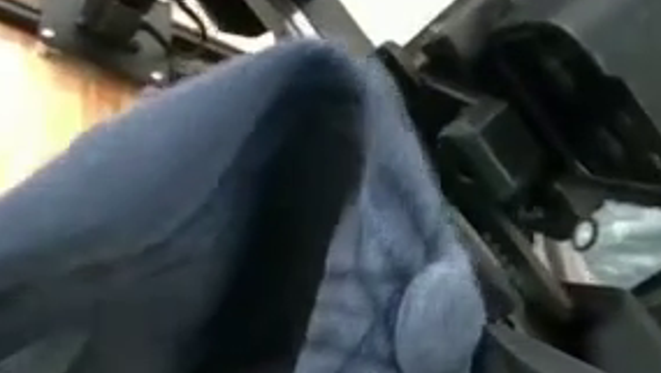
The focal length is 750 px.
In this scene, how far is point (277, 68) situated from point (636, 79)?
0.286 feet

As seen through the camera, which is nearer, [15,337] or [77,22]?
[15,337]

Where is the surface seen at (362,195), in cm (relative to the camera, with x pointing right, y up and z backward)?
(0.4, -0.1, -10.7)

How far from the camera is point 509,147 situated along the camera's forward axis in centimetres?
19.5

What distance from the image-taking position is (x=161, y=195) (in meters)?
0.105

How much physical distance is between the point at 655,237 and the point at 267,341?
9.119 feet

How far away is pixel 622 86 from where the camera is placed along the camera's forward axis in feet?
0.530

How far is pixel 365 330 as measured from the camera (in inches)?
3.97

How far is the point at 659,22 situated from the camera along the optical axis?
6.34 inches

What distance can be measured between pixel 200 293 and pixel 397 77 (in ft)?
0.295

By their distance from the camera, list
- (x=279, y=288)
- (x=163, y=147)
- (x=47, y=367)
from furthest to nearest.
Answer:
(x=279, y=288), (x=163, y=147), (x=47, y=367)

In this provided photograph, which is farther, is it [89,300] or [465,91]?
[465,91]

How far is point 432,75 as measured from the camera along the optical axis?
0.649ft

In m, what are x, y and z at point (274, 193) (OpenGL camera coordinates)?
(-0.009, -0.001, -0.120)

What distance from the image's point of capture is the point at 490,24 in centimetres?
19.2

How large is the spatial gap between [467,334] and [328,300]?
2.0 cm

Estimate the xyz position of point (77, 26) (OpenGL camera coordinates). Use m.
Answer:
(-0.232, 0.147, -0.672)

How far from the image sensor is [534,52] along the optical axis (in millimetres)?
178

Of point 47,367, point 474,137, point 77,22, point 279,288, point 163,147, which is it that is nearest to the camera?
point 47,367

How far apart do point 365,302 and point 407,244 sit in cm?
1.0

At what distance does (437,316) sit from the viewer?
0.337 ft

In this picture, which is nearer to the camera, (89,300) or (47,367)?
(47,367)
